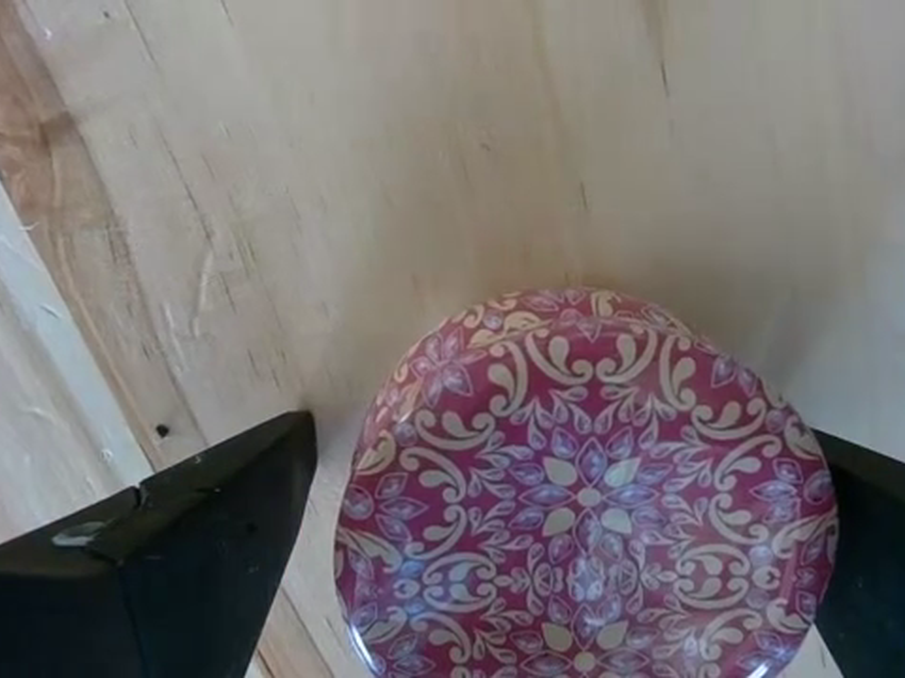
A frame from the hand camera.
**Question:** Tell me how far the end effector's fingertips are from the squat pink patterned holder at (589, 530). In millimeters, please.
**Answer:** 40 millimeters.

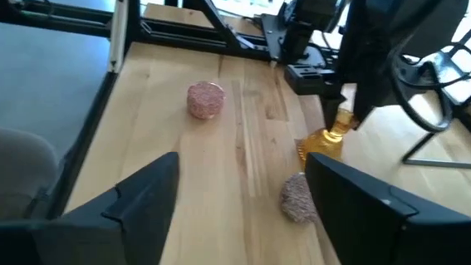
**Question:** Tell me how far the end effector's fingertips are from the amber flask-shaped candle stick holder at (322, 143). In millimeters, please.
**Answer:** 339 millimeters.

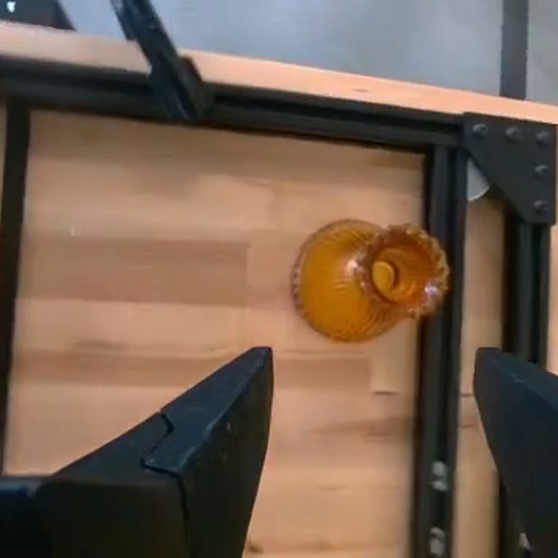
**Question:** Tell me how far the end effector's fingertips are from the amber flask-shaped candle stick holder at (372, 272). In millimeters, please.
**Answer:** 105 millimeters.

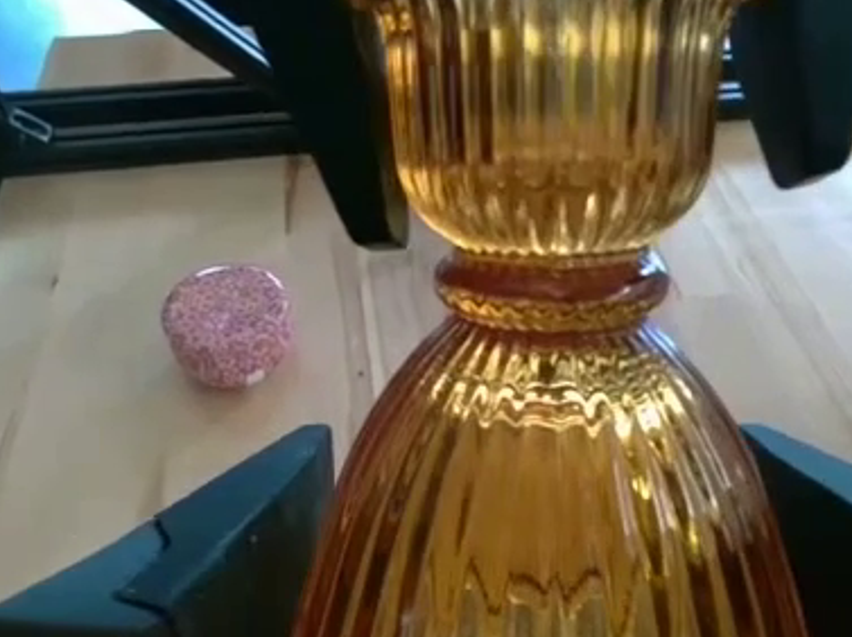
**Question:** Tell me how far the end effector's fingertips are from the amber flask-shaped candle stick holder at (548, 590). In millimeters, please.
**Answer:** 42 millimeters.

